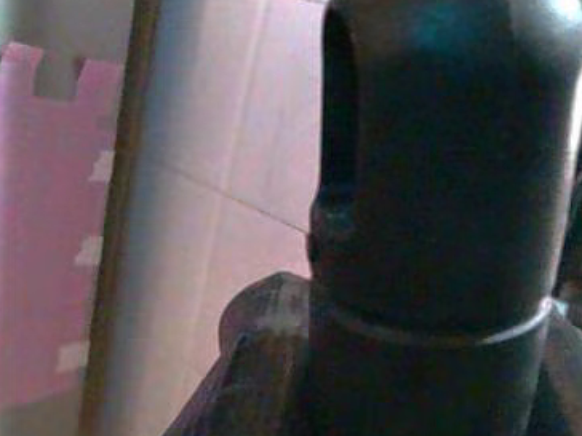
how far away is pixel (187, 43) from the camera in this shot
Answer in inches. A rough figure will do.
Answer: 33 inches
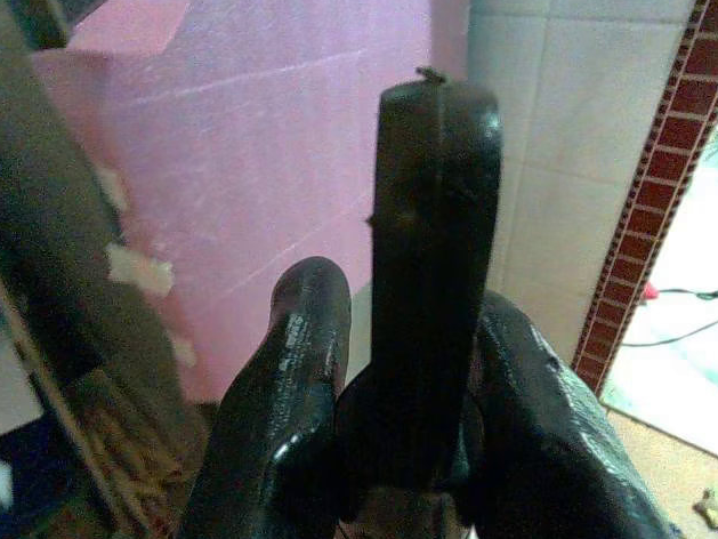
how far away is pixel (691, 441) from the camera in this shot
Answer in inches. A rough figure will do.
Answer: 35 inches
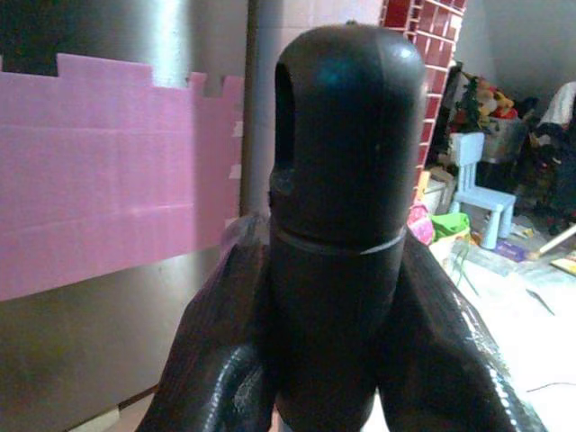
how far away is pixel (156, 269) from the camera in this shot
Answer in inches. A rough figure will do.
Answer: 33 inches
